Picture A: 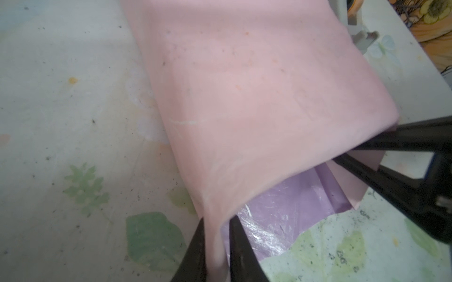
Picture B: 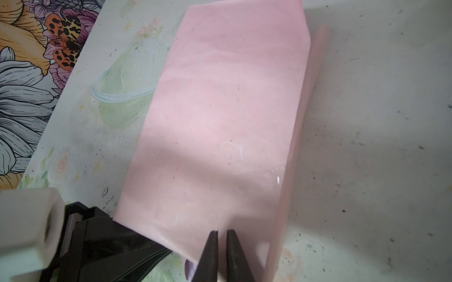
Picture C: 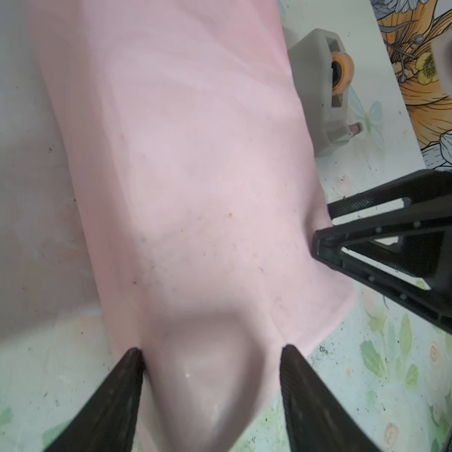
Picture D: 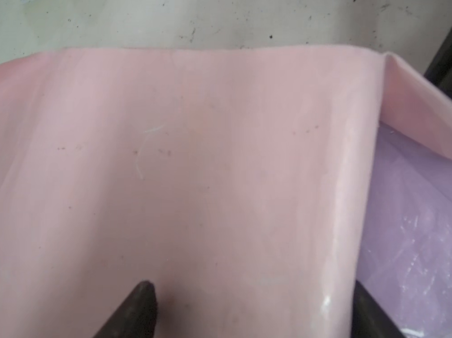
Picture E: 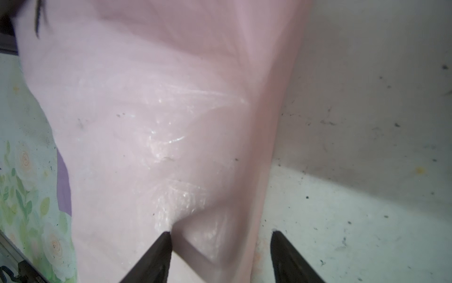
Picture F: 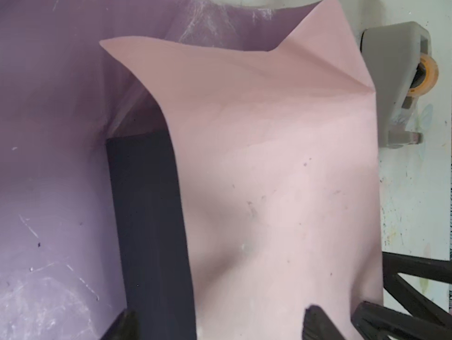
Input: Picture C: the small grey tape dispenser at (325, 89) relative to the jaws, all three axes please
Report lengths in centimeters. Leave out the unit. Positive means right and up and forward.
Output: 12.3, 8.1, 23.4
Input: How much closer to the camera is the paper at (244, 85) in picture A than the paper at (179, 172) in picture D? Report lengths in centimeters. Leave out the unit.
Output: 2.7
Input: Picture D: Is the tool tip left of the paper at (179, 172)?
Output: no
